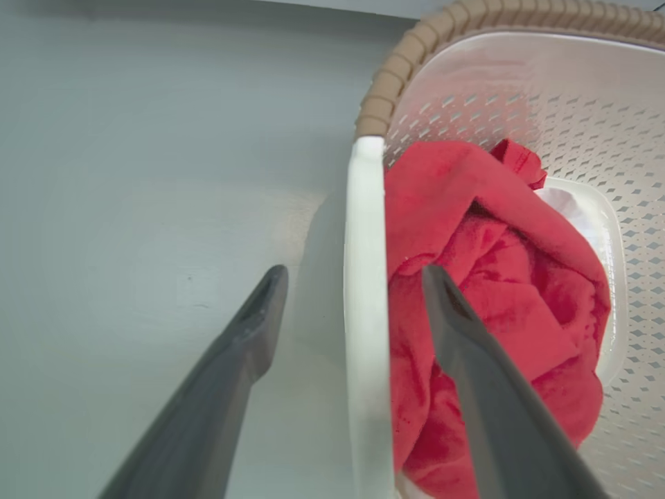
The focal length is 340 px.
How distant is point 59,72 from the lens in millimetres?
217

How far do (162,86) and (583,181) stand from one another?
0.974ft

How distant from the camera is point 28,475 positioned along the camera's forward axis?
0.179 meters

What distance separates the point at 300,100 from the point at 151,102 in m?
0.097

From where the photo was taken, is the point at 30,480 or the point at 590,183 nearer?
the point at 30,480

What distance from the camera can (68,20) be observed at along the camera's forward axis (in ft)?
0.722

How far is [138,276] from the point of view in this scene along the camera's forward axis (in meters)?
0.212

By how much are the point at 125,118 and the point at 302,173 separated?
116 mm

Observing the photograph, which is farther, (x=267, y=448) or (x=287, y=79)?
(x=287, y=79)

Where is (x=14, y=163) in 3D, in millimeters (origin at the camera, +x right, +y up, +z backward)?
(-191, 52, -209)

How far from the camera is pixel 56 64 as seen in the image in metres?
0.217

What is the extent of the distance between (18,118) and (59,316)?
124 millimetres

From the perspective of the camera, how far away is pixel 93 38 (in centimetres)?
22.2

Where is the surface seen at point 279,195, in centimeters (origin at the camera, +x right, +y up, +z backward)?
(-3.5, 3.6, -23.0)

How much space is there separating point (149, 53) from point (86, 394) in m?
0.214

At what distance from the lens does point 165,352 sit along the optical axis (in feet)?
0.653

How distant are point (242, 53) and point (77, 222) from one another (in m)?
0.153

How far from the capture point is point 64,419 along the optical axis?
187mm

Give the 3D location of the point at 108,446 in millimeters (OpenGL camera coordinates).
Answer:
(-124, -109, -185)

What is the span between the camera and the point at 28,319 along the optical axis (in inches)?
7.89

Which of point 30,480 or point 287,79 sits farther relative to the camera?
point 287,79
